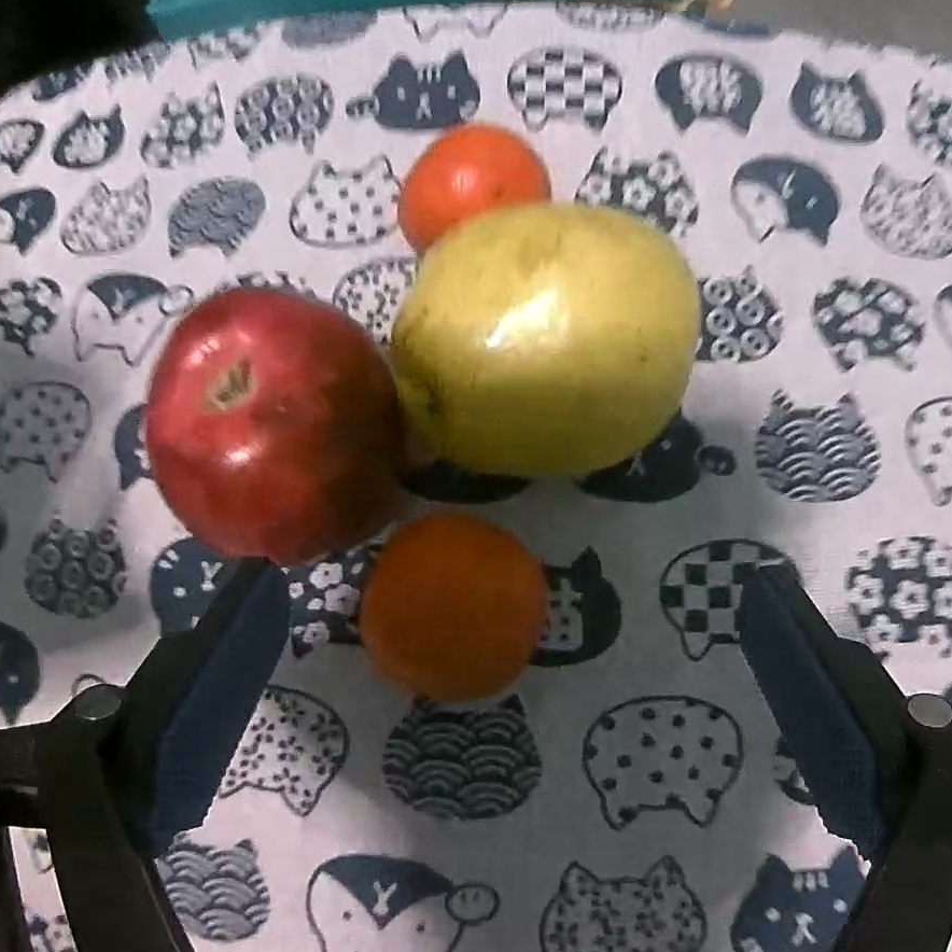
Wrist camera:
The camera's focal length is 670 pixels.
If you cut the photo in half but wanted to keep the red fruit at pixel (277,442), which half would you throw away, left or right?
right

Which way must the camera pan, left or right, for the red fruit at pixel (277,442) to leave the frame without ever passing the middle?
right

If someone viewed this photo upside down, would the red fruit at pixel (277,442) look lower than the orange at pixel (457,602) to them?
yes

